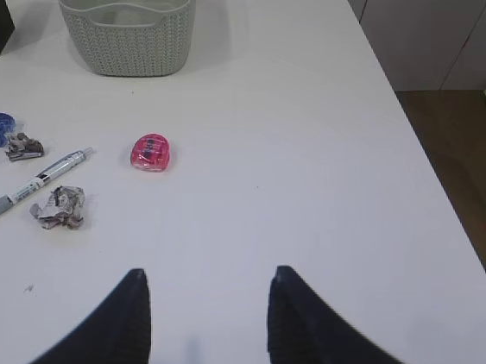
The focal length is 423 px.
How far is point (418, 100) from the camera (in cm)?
156.7
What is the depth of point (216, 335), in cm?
33.0
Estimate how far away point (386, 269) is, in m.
0.368
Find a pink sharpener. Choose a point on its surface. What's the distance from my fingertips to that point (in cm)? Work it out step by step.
Where the fingertips would meet: at (207, 279), depth ≈ 12.1 cm
Pink sharpener: at (151, 153), depth ≈ 43.0 cm
Forward = object depth - fingertip depth = 43.0 - 12.1 = 30.9 cm
Right of the fingertips ≈ -5.9 cm
Down from the fingertips ≈ -6.4 cm
Straight-line distance = √(forward² + right² + down²) = √(30.9² + (-5.9)² + (-6.4)²) = 32.1 cm
